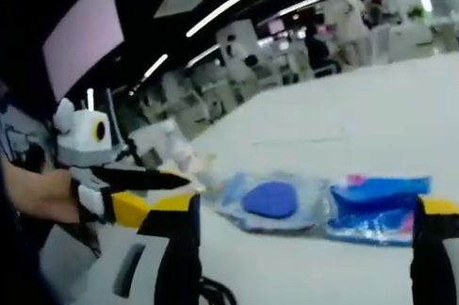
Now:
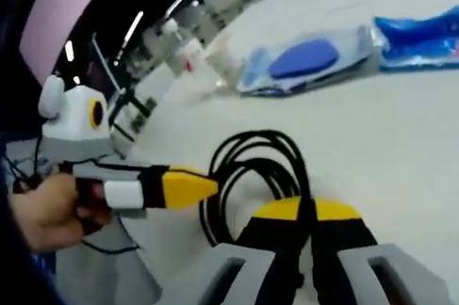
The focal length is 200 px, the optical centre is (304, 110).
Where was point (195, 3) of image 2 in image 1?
[217, 62]
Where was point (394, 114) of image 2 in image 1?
[316, 280]
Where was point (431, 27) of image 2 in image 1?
[382, 200]
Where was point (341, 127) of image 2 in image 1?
[276, 276]
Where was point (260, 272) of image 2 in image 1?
on the gripper
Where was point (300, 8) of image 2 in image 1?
[294, 121]
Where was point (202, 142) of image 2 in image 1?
hidden
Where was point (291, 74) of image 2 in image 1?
[257, 213]
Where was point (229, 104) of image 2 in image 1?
[207, 214]
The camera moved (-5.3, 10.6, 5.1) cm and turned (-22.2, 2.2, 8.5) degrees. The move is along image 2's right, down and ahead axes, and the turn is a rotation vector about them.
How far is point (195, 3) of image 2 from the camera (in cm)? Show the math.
Match in image 1: (217, 62)
Lens distortion: too large to triangulate
Depth by eye ≈ 392.0 cm
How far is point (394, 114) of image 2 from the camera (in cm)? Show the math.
Match in image 1: (316, 280)
Lens distortion: too large to triangulate
Depth by eye ≈ 16.9 cm
